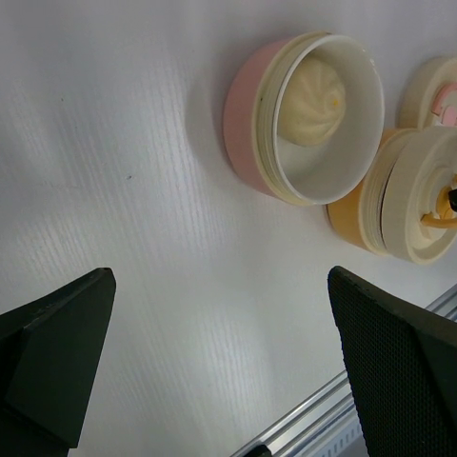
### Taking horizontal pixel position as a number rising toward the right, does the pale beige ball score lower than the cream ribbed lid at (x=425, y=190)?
yes

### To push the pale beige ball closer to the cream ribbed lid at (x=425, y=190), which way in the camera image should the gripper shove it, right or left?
right

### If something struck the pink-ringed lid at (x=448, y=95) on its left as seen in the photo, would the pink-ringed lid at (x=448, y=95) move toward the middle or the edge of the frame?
the edge

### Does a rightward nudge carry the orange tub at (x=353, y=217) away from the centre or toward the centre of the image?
away from the centre

